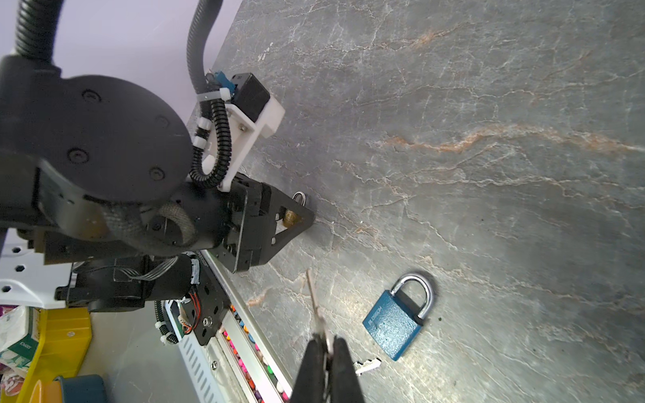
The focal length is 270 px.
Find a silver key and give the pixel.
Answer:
[312,297]

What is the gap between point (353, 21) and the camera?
329 mm

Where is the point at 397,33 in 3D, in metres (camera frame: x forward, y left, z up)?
(0.286, -0.080, 0.167)

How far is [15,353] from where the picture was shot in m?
0.511

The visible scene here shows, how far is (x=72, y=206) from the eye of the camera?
11.1cm

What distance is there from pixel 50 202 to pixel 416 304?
0.232 meters

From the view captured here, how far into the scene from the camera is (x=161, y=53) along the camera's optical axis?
0.507 metres

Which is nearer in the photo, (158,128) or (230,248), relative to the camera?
(158,128)

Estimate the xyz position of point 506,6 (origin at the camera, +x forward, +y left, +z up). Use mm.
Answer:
(225, -155, 154)

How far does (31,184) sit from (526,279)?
27.0 cm

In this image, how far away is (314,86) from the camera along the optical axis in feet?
1.138

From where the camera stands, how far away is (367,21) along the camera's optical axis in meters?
0.315

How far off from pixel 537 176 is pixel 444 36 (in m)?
0.149

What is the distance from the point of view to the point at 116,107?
12.5 cm

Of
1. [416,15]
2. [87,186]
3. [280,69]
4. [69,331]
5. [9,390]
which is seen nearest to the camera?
[87,186]

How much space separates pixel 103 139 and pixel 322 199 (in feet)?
0.683

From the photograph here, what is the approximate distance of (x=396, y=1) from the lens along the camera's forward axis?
29.5cm

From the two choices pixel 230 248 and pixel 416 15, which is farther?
pixel 416 15
